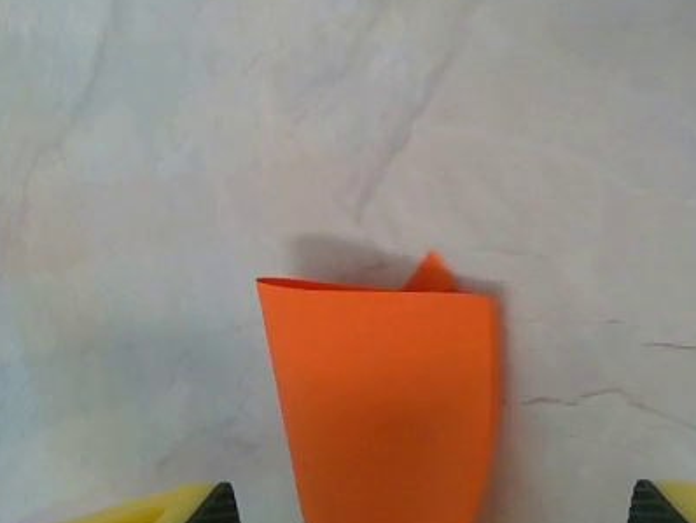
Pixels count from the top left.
Prompt: If I'm looking through this camera, how far away is the folded paper at pixel column 387, row 431? Give it in inches. No need to be exact. Tell me briefly.
Response: Depth: 9 inches.

Prompt: Give the 3D distance separating the folded paper at pixel column 387, row 431 and pixel column 411, row 165. Give it in inches. No need to be exact. Answer in a sentence.
Response: That's roughly 3 inches.

Prompt: dist pixel column 509, row 252 to pixel column 0, row 83? Give it in inches. No need to be exact. Tell me briefly.
Response: Roughly 15 inches.

Prompt: Where along the depth axis is pixel column 0, row 83, counting from the camera? Give it in inches. No need to be exact. Answer in a sentence.
Response: That's 18 inches.

Prompt: I need to know which of pixel column 436, row 350 and pixel column 228, row 359 is farther from the camera. Tell me briefly.
Response: Pixel column 228, row 359, I'd say.

Prompt: From where this photo was taken, how far away is pixel column 327, row 483? Give it in inches. No need to be exact. Tell me briefly.
Response: About 10 inches from the camera.

Prompt: Estimate, in the real 3D scene, the distance from pixel column 436, row 350 to pixel column 271, row 14. Give it in inches. No need to be exact. Tell me briefly.
Response: Around 5 inches.

Prompt: Measure how much further back pixel column 271, row 14 is relative to pixel column 509, row 252. Give it in inches. No need to be exact. Answer in a sentence.
Response: That's about 2 inches.

